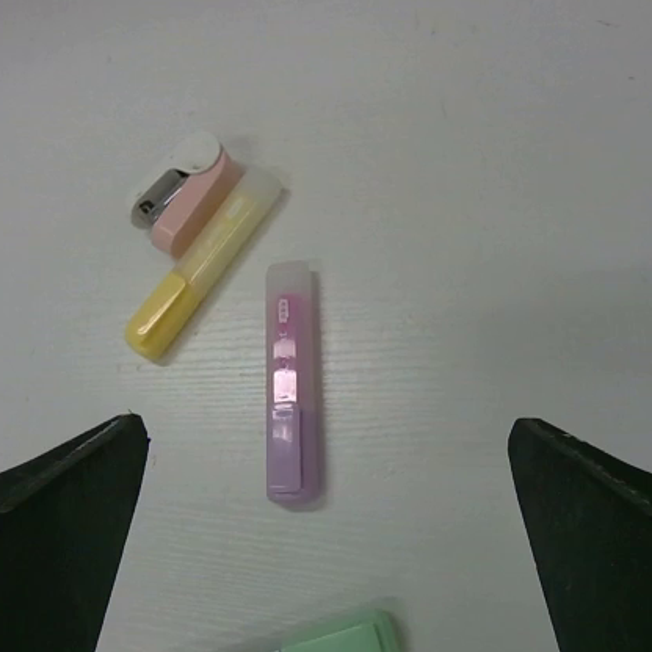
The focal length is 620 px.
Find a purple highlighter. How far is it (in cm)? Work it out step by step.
Location: (292, 464)
Opposite edges: (294, 262), (294, 503)
Apparent size = 503 - 262 = 241 px
Physical size ~ 11.6 cm
Depth = focal length * physical size / apparent size = 620 * 11.6 / 241 = 29.8 cm
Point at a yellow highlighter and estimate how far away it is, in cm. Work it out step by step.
Location: (160, 318)
Opposite edges: (137, 350), (268, 172)
Apparent size = sqrt((268 - 137)**2 + (350 - 172)**2) = 221 px
Physical size ~ 11.7 cm
Depth = focal length * physical size / apparent size = 620 * 11.7 / 221 = 32.8 cm
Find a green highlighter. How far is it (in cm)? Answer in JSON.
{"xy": [354, 644], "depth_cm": 24.4}
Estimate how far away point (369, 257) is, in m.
0.309
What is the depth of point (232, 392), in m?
0.307
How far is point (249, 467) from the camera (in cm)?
29.2
